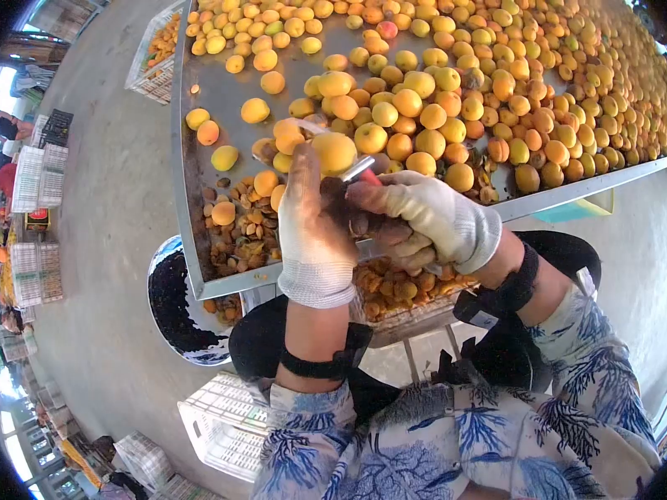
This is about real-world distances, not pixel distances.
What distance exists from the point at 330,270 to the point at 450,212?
108mm

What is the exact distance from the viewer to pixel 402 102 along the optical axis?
11.46 inches

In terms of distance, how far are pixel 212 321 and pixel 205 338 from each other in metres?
0.07

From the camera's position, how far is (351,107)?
31.4cm

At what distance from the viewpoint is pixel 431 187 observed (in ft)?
0.63

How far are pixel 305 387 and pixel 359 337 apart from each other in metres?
0.09

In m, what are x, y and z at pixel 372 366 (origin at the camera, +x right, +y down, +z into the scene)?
(0.131, 0.395, 0.792)

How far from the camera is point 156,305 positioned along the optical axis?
1.771ft

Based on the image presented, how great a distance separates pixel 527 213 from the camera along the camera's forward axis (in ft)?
0.88

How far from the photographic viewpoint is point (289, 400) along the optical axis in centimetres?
24.3

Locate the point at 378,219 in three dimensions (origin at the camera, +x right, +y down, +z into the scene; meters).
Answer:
(0.039, -0.027, 0.220)

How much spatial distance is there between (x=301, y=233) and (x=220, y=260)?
257mm

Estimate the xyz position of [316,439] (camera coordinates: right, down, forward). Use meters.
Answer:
(-0.020, 0.216, 0.232)

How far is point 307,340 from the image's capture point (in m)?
0.23

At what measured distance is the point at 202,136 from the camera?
15.14 inches

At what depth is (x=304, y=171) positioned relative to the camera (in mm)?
194
